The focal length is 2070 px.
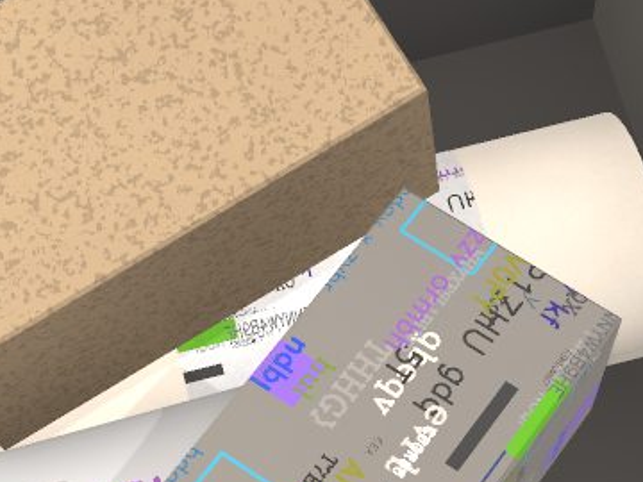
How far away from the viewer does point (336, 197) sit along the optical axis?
0.400 m

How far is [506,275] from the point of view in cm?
36.2

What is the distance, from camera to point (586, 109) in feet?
1.826

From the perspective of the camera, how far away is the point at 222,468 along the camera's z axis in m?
0.341

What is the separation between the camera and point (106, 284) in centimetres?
37.2

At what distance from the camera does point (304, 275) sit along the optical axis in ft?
1.552

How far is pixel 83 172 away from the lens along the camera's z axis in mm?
376

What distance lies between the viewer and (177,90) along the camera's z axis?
0.378 m
